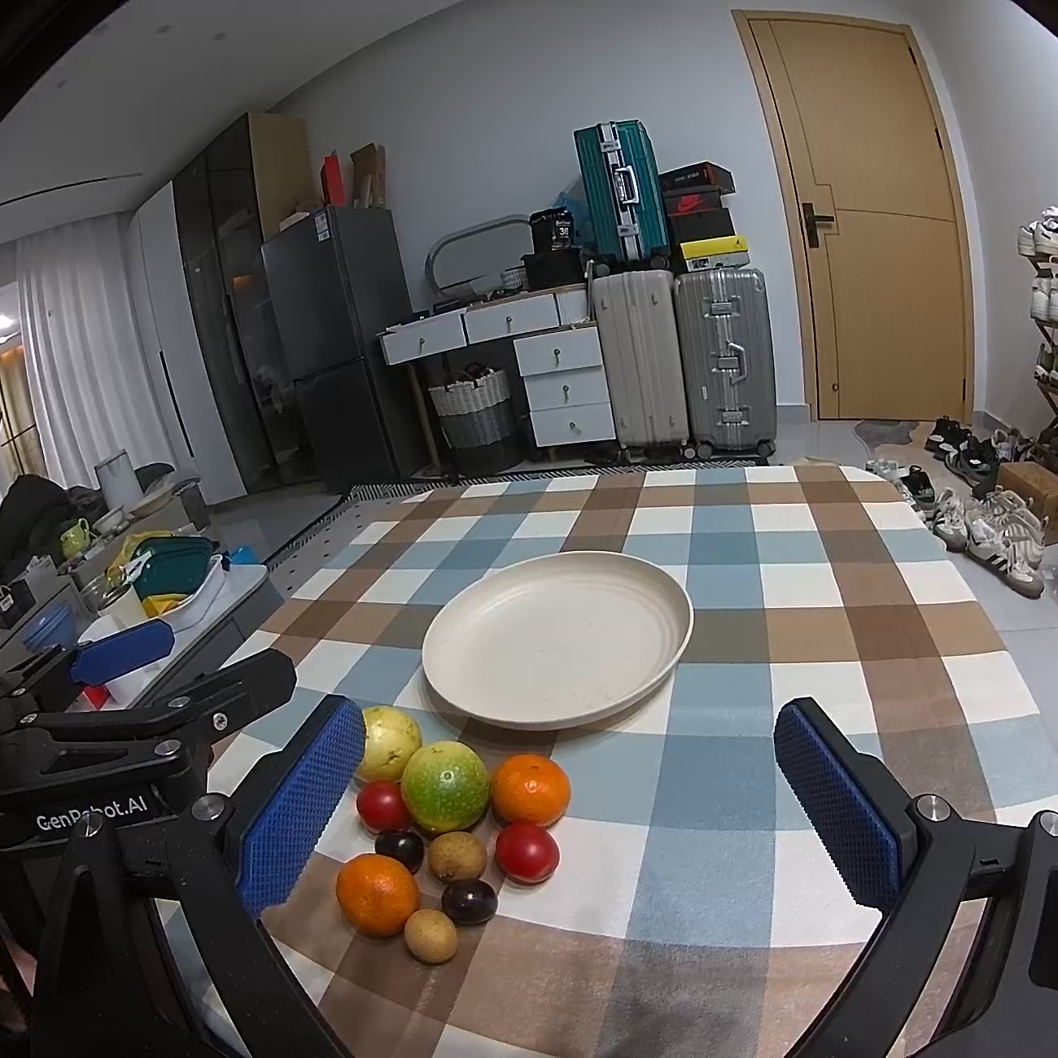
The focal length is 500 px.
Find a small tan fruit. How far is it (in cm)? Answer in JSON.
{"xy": [430, 934], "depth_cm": 17.4}
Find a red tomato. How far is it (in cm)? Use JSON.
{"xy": [526, 850], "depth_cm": 20.9}
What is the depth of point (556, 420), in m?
2.236
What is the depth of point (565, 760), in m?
0.284
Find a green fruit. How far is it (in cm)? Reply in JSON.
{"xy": [444, 780], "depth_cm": 23.2}
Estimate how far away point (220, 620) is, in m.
0.760
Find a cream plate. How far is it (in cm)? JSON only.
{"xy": [557, 640], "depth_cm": 38.2}
